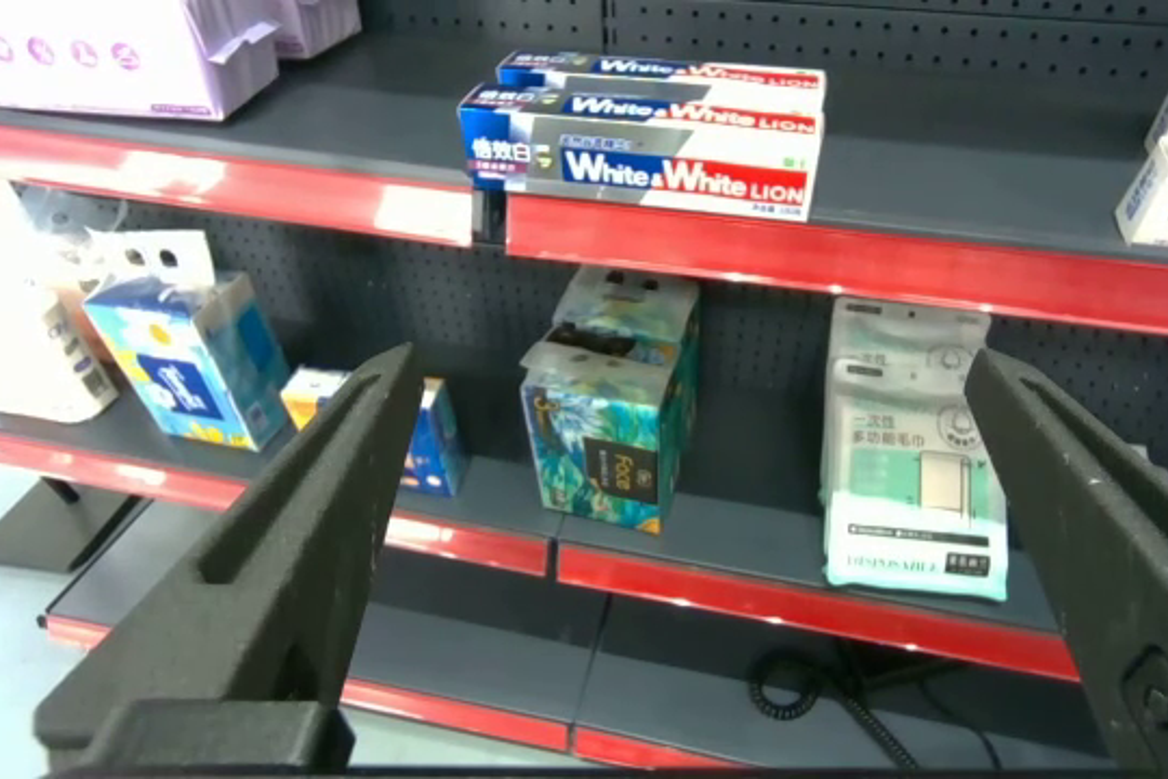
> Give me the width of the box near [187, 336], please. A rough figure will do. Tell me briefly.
I'd estimate 0.16 m.
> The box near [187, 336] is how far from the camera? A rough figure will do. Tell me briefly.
It's about 0.70 m away.
